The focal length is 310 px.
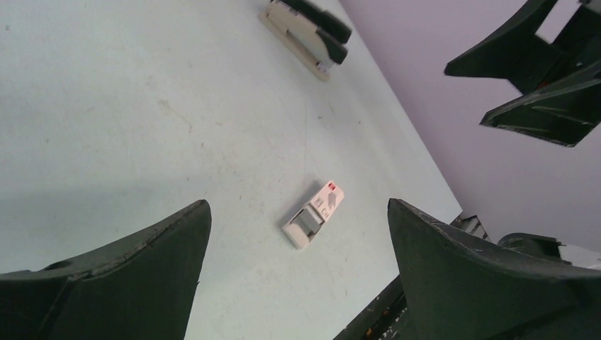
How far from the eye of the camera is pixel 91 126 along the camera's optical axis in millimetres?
232

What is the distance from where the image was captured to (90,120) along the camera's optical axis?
23.4 cm

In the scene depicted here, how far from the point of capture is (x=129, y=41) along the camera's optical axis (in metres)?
0.294

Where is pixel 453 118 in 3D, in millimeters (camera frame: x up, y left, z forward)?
(126, -362, 725)

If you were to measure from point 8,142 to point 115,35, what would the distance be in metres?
0.145

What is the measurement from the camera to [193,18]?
0.374 meters

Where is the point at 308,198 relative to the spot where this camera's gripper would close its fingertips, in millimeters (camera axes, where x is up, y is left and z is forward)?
(-15, -9, 212)

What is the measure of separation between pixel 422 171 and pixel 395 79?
28.9 cm

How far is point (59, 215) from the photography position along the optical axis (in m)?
0.193

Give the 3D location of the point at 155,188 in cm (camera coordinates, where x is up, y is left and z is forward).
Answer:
(-1.4, 11.8, 24.4)

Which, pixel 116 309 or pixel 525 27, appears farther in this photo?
pixel 525 27

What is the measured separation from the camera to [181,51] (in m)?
0.334

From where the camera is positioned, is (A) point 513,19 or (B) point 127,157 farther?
(A) point 513,19

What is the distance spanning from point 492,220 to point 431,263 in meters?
0.731

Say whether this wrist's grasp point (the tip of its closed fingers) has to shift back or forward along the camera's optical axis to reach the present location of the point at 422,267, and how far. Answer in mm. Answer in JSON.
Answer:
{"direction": "back", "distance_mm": 42}

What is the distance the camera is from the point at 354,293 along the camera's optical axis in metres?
0.338

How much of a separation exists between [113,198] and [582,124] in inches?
14.82

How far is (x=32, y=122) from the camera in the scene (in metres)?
0.207

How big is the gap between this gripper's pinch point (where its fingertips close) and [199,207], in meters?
0.046

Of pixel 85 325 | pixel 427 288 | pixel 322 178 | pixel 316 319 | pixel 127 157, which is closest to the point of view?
pixel 85 325

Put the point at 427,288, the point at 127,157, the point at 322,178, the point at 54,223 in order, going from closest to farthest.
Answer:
the point at 427,288 → the point at 54,223 → the point at 127,157 → the point at 322,178

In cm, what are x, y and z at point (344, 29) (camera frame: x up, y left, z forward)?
(24.6, -7.3, 52.6)

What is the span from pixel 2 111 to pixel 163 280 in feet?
0.648

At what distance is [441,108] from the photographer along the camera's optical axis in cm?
73.7

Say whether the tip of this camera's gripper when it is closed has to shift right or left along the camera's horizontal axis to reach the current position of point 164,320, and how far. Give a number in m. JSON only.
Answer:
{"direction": "left", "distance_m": 0.044}
